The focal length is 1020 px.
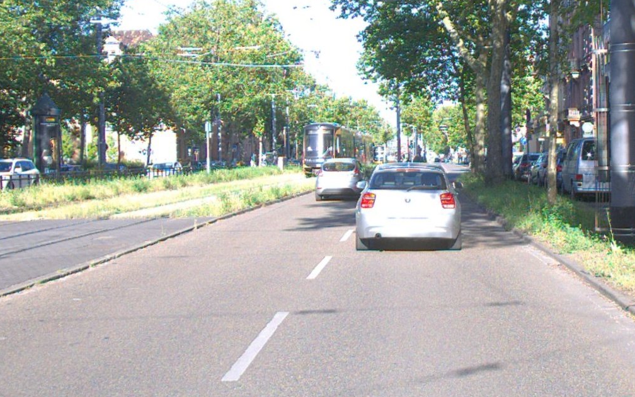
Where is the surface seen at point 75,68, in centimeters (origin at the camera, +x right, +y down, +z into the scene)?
(-1462, -759, 6372)

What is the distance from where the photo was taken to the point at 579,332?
8859mm

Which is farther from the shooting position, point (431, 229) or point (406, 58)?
point (406, 58)

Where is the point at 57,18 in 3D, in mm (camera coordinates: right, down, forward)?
(-14072, -9359, 57001)

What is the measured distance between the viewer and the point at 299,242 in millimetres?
18478

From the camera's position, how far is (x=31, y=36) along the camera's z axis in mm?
56855

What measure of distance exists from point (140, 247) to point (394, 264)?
208 inches

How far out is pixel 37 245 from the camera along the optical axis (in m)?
18.4

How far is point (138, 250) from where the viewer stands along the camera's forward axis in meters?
17.7

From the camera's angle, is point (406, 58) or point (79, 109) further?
point (79, 109)

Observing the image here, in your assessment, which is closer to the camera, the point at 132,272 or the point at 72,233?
the point at 132,272

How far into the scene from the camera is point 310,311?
34.0 feet

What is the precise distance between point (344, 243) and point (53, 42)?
181 feet

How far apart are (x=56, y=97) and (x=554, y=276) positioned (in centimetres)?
5695

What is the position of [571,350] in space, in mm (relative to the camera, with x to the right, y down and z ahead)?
(2053, 1171, 8116)

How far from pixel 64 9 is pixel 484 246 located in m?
53.0

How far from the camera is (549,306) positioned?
10.5 meters

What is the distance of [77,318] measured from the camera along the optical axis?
10448mm

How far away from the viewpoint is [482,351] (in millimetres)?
8202

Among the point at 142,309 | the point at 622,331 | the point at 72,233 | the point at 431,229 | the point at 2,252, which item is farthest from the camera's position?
the point at 72,233

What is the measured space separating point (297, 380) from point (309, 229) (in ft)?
48.1

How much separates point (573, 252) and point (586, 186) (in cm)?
1465

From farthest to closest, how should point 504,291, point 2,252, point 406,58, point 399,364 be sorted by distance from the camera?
1. point 406,58
2. point 2,252
3. point 504,291
4. point 399,364
